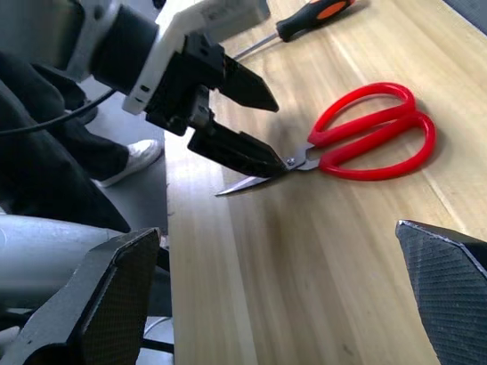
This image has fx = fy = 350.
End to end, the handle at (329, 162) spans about three inches.
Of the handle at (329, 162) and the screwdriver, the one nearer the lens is the handle.
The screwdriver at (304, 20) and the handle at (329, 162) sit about eight inches from each other.
